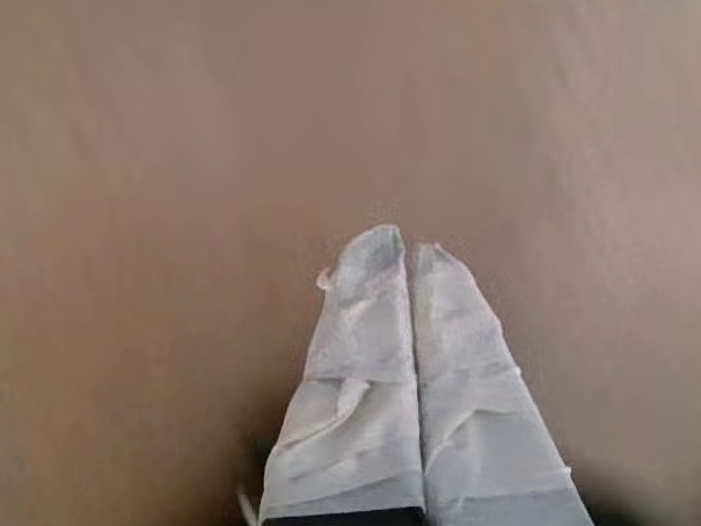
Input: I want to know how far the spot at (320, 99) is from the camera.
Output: 47 centimetres.
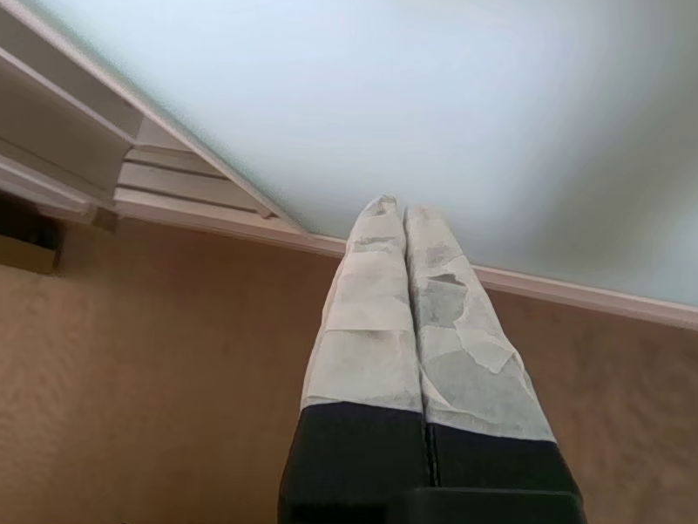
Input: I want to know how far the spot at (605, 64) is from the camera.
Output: 28 centimetres.
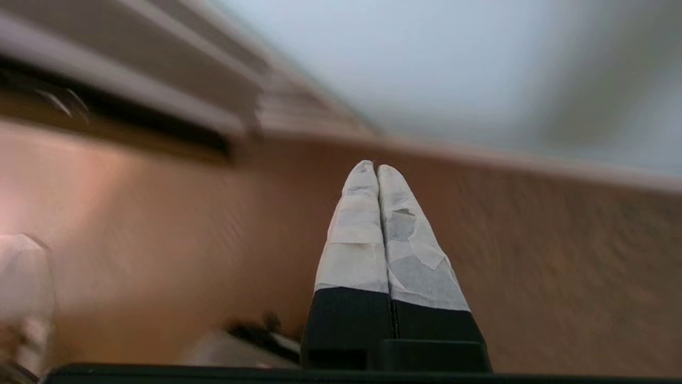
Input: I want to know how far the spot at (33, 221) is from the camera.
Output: 138 centimetres.
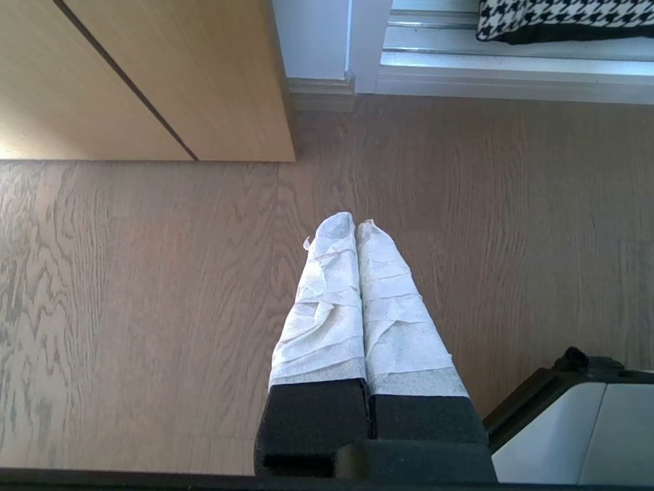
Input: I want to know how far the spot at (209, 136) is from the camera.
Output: 60 centimetres.
